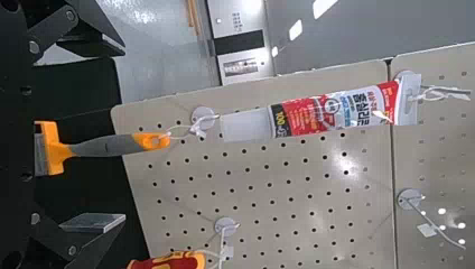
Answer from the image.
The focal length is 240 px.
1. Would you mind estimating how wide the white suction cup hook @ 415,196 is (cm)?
3.3
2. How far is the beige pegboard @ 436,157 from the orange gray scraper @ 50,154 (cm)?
51.3
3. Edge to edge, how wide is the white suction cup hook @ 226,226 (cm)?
3.4
